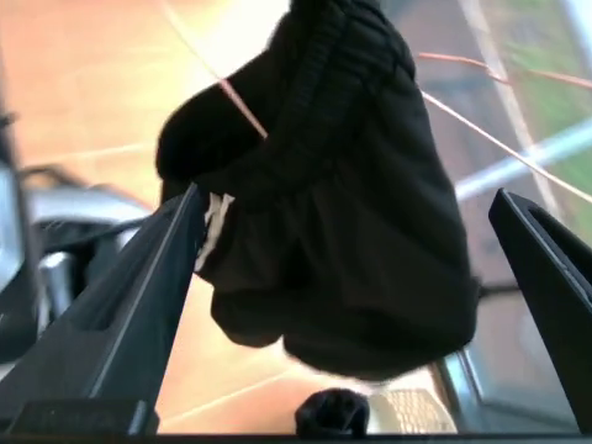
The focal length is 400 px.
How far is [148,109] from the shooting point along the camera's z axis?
1.240 metres

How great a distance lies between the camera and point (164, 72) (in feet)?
4.180

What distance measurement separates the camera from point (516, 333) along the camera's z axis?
1366 mm

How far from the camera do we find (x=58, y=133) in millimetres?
1153

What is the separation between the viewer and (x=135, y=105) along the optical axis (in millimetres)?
1229

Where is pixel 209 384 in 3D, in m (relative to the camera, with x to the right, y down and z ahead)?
(-0.251, 0.474, 1.181)

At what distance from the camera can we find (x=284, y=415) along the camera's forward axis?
1203mm

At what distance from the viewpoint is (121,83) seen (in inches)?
48.30

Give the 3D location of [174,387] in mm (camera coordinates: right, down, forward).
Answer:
(-345, 476, 1162)

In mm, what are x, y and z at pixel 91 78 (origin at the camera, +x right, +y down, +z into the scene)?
(-597, -423, 1207)

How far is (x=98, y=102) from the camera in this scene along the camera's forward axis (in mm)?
1199

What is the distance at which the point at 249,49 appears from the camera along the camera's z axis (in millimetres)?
1364
